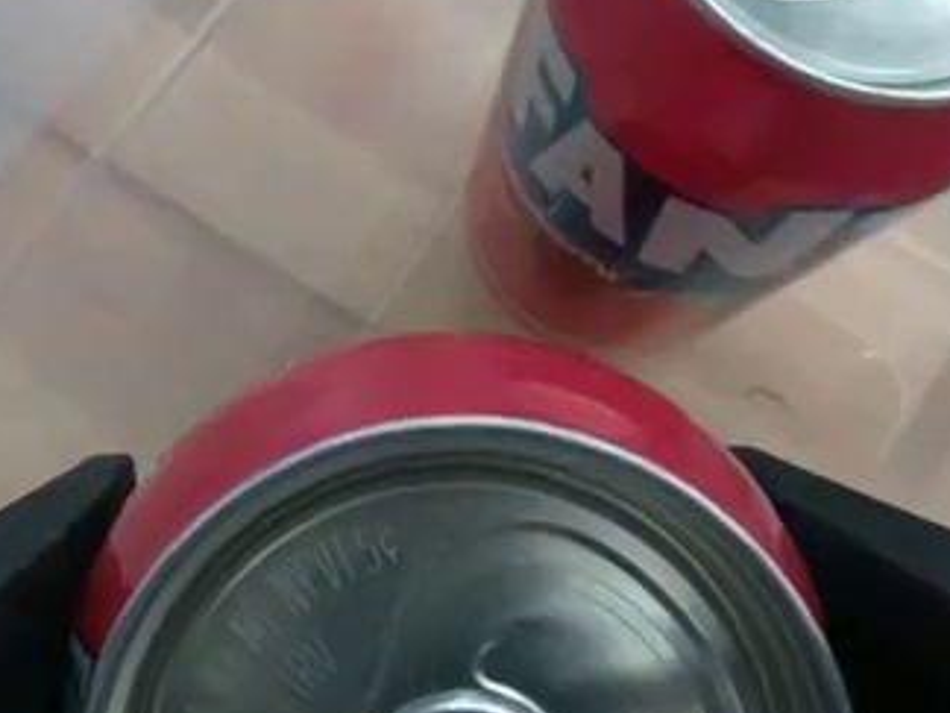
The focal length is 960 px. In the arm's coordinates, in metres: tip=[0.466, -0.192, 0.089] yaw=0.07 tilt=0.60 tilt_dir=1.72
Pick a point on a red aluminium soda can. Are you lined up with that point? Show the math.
Red aluminium soda can: pixel (450, 611)
Spot straight below the gripper: (453, 509)
Gap right in the image ≈ -0.002 m
Gap up in the image ≈ -0.010 m
Image right, in the arm's axes = (cos(yaw), sin(yaw)) = (cos(0.07), sin(0.07)) = (0.998, 0.070)
Image up, in the arm's axes = (-sin(yaw), cos(yaw)) = (-0.070, 0.998)
Move = gap right · image right + gap up · image up = -0.002 · (0.998, 0.070) + (-0.010) · (-0.070, 0.998) = (-0.001, -0.010) m
New position = tip + move = (0.466, -0.192) + (-0.001, -0.010) = (0.465, -0.202) m
Distance to move = √((-0.001)² + (-0.010)²) = 0.010 m
Lined up (within 0.02 m)? 0.010 < 0.02, so yes
